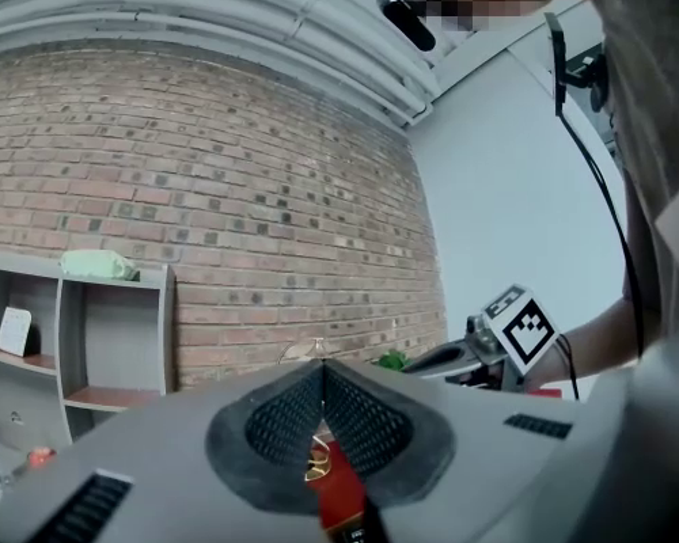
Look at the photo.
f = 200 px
From the camera, how far is pixel (444, 202) in centimetres? Approximately 131.9 cm.
From the camera, how far is pixel (280, 289) in centimetres? Approximately 66.6 cm.
From the camera, how far is pixel (382, 386) in centimetres? Approximately 7.8 cm.
From the camera, how far is pixel (418, 387) in centimetres? Approximately 7.5 cm.
From the camera, how far is pixel (245, 333) in centimetres? Approximately 57.3 cm.
From the camera, how far is pixel (370, 243) in centimetres? Approximately 96.2 cm.
